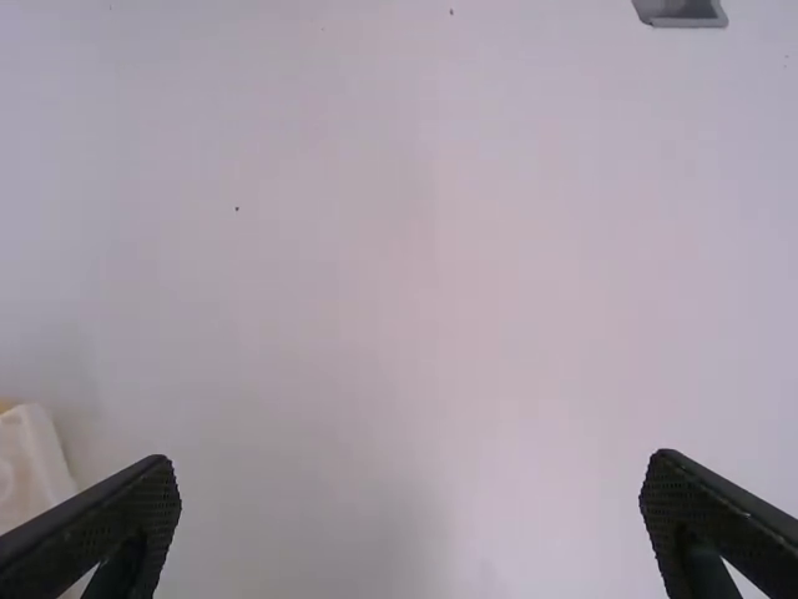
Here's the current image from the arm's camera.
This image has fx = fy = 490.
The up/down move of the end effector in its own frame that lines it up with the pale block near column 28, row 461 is 3.1 cm down.
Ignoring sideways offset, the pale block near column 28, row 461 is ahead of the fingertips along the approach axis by 3.7 cm.
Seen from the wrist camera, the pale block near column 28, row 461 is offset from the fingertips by 11.2 cm to the left.
